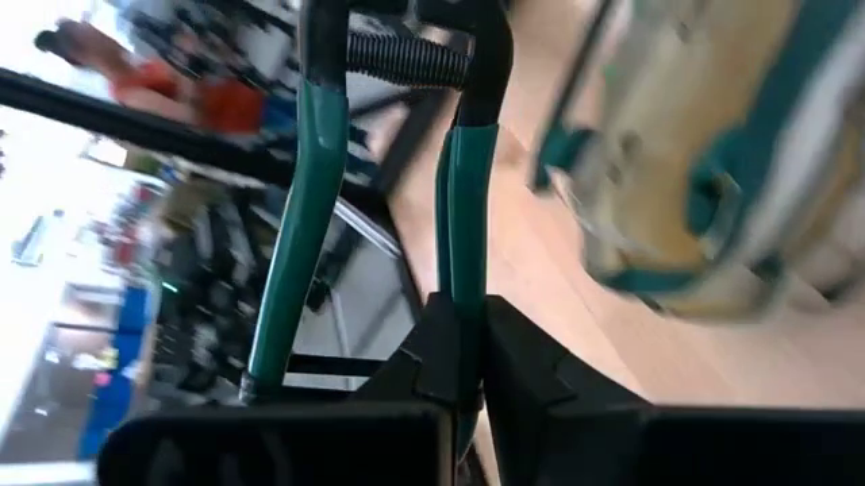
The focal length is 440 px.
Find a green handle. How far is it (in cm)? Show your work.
Location: (322, 108)
Endpoints: (274, 386), (330, 90)
Apparent span = √((330 − 274)² + (386 − 90)²) = 301 px
Actual span ≈ 6.6 cm
Distance = focal length × actual span ÷ apparent span = 440 × 6.6 ÷ 301 = 9.6 cm
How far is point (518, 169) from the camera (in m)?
0.475
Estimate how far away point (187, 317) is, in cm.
68.2
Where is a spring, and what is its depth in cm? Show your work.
Location: (410, 61)
Endpoints: (348, 55), (466, 67)
Apparent span = √((466 − 348)² + (67 − 55)²) = 119 px
Actual span ≈ 2.4 cm
Distance = focal length × actual span ÷ apparent span = 440 × 2.4 ÷ 119 = 8.9 cm
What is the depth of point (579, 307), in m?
0.370
